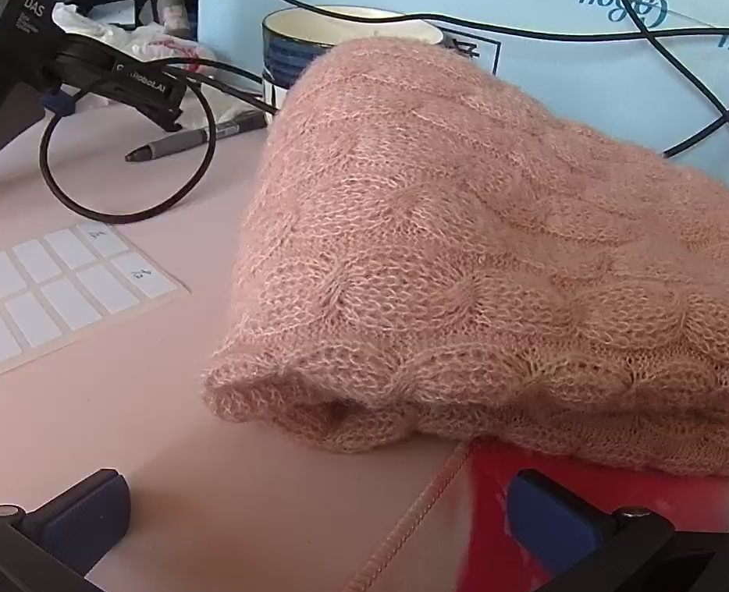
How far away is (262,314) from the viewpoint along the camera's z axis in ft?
0.44

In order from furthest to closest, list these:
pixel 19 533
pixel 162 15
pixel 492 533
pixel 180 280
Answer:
pixel 162 15 > pixel 180 280 > pixel 492 533 > pixel 19 533

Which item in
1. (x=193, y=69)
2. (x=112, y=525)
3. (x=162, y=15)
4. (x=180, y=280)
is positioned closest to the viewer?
(x=112, y=525)

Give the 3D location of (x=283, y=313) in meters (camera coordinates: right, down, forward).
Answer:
(-0.018, 0.004, 0.130)

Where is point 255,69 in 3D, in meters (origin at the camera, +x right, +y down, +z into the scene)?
(-0.091, -0.198, 0.474)

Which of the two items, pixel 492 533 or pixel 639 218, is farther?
pixel 639 218

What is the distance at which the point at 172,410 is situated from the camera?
0.17m

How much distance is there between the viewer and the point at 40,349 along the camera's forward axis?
184mm

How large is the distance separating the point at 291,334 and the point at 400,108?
0.07 meters

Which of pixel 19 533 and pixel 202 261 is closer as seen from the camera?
pixel 19 533

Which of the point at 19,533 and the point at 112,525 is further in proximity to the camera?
the point at 112,525

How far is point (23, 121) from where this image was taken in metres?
0.30

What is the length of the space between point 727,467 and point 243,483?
154 millimetres

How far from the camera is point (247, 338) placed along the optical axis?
133 mm

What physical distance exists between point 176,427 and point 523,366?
0.10 meters

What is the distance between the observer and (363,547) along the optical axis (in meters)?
0.14

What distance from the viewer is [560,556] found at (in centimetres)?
10.7

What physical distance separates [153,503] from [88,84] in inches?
9.83

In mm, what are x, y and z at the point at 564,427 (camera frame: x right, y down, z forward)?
(58, 37, 158)

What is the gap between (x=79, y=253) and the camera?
0.780ft

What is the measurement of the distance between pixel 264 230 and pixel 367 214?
0.03 m

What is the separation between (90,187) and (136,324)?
13.3cm

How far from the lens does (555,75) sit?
13.03 inches
